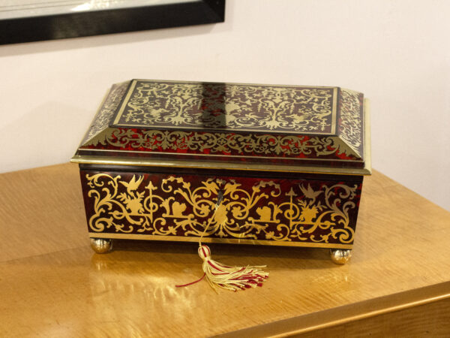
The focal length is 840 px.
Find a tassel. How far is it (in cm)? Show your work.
Location: (226, 271)
Endpoints: (199, 239), (246, 288)
Span in the image = sqrt((246 - 199)**2 + (288 - 239)**2) = 68 px
Actual span ~ 7.0 cm
Depth = focal length * actual span / span in the image = 840 * 7.0 / 68 = 86.5 cm
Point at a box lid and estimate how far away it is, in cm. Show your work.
Location: (229, 127)
Endpoints: (92, 125), (367, 129)
Span in the image = sqrt((367 - 92)**2 + (129 - 125)**2) = 275 px
Actual span ~ 28.2 cm
Depth = focal length * actual span / span in the image = 840 * 28.2 / 275 = 86.1 cm
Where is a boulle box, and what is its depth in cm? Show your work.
Location: (225, 161)
Endpoints: (72, 161), (369, 165)
Span in the image = sqrt((369 - 72)**2 + (165 - 161)**2) = 297 px
Actual span ~ 30.7 cm
Depth = focal length * actual span / span in the image = 840 * 30.7 / 297 = 86.8 cm
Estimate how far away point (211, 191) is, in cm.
86.8
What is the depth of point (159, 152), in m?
0.856
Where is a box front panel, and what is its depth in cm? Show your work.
Location: (231, 217)
Endpoints: (85, 203), (357, 212)
Span in the image = sqrt((357 - 85)**2 + (212 - 203)**2) = 272 px
Actual span ~ 28.2 cm
Depth = focal length * actual span / span in the image = 840 * 28.2 / 272 = 87.1 cm
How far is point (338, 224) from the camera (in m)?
0.873
